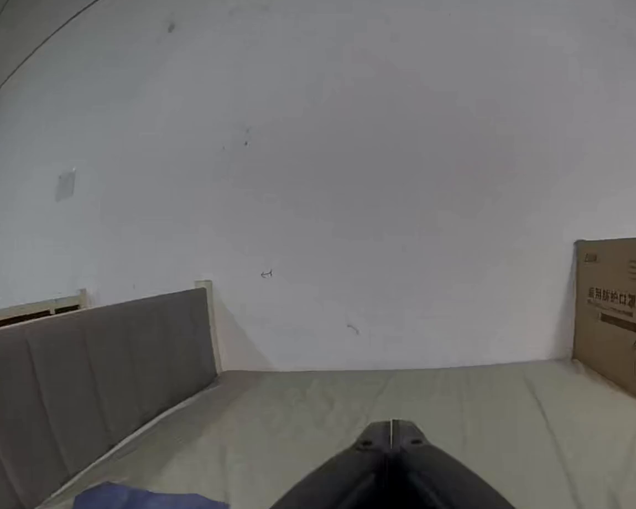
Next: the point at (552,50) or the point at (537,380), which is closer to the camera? the point at (537,380)
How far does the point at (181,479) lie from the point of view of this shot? 51.2 cm
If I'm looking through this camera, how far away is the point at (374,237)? 115.0 cm
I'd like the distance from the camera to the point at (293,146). 122.2 cm
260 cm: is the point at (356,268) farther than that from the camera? nope
